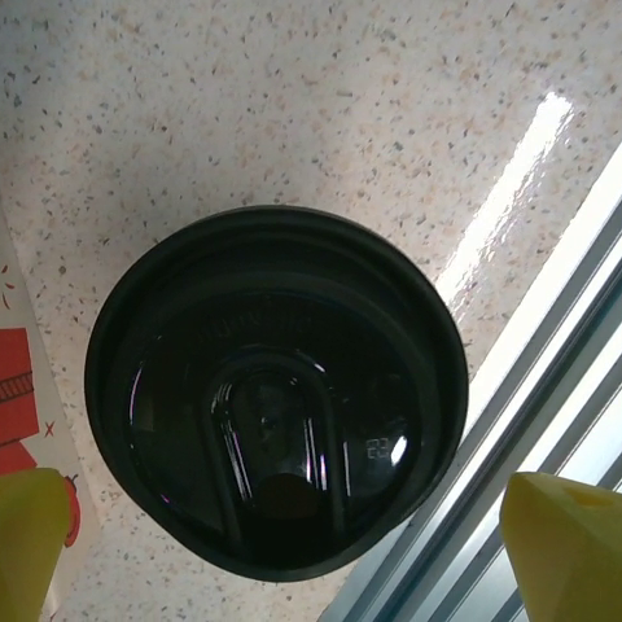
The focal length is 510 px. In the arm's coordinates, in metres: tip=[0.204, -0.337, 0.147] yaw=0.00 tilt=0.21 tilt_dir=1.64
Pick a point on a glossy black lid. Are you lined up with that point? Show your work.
Glossy black lid: pixel (277, 366)
Where the gripper would land: (284, 446)
Offset right in the image ≈ -0.002 m
Offset up in the image ≈ 0.018 m
Image right, in the arm's axes = (cos(yaw), sin(yaw)) = (cos(0.00), sin(0.00)) = (1.000, 0.000)
Image up, in the arm's axes = (-sin(yaw), cos(yaw)) = (0.000, 1.000)
Move = offset right × image right + offset up × image up = -0.002 × (1.000, 0.000) + 0.018 × (0.000, 1.000) = (-0.002, 0.018) m
Target = tip + move = (0.204, -0.337) + (-0.002, 0.018) = (0.202, -0.319) m
Length of the move = √((-0.002)² + 0.018²) = 0.018 m
Lined up (within 0.02 m)? 0.018 < 0.02, so yes
